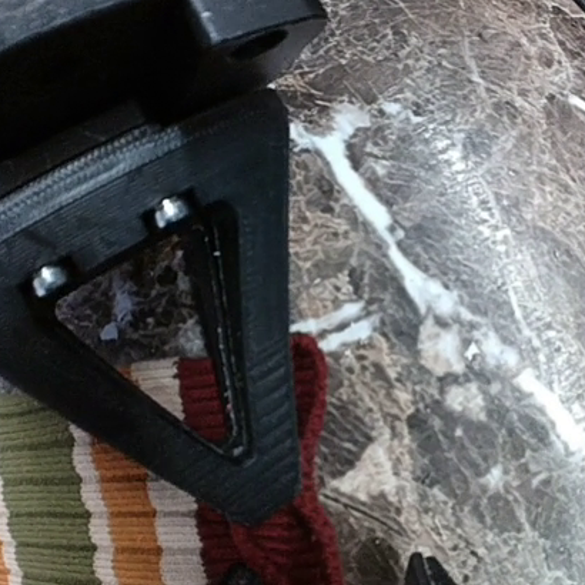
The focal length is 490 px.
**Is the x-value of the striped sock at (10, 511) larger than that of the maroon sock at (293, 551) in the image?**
No

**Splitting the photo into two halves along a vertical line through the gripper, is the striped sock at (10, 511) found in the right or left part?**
Left

